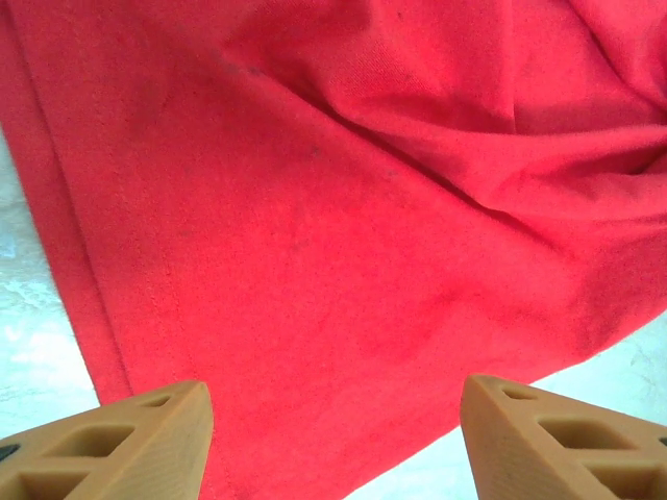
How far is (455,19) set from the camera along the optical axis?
149 mm

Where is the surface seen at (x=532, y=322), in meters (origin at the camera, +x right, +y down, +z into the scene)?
(0.106, 0.039, 0.210)

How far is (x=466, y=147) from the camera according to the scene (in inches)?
6.34

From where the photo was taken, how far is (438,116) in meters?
0.16

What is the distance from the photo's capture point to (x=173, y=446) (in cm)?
7.5

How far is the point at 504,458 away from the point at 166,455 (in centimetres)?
6.1

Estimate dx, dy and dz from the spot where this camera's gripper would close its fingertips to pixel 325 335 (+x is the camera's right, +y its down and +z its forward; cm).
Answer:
(-0.2, 0.2, 7.1)

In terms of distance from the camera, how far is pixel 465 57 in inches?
6.12

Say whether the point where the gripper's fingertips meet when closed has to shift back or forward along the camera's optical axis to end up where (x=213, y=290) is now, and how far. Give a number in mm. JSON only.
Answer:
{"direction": "forward", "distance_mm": 46}

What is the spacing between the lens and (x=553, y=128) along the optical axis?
0.19 metres

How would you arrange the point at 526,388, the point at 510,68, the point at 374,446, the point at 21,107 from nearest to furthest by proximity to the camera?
1. the point at 526,388
2. the point at 21,107
3. the point at 510,68
4. the point at 374,446

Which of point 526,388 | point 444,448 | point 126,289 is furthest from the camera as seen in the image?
point 444,448

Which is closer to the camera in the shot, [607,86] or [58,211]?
[58,211]

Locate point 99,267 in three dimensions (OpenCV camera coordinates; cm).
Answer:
(-7.0, 0.6, 12.3)

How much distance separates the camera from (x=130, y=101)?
0.381 ft

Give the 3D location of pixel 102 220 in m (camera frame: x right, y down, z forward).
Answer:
(-0.067, -0.008, 0.120)

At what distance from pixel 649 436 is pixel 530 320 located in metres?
0.16

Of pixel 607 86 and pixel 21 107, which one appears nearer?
pixel 21 107

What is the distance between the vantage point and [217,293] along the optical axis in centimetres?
14.0

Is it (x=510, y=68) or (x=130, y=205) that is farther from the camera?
(x=510, y=68)

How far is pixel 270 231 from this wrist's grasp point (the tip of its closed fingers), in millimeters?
65

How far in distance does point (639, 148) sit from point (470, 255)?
10.8 cm

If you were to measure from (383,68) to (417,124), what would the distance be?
0.02 m

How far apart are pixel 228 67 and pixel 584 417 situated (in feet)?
0.42

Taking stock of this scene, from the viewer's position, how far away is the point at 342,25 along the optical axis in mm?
133

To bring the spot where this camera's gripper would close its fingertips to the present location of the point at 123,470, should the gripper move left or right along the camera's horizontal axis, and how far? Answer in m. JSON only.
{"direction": "left", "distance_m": 0.031}

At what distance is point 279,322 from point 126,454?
0.305 ft
